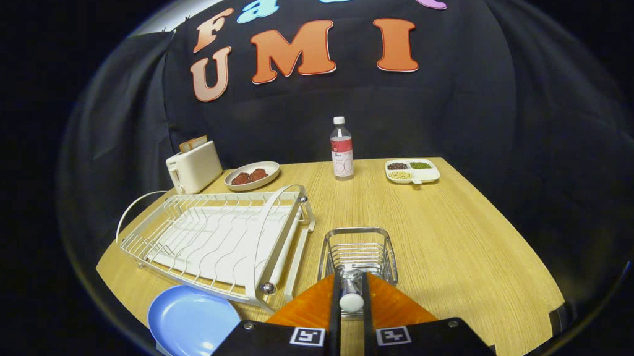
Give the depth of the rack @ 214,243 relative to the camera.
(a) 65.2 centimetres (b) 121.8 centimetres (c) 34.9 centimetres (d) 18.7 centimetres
c
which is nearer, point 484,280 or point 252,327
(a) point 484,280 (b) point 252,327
b
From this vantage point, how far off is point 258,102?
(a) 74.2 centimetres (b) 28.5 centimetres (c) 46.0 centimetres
a
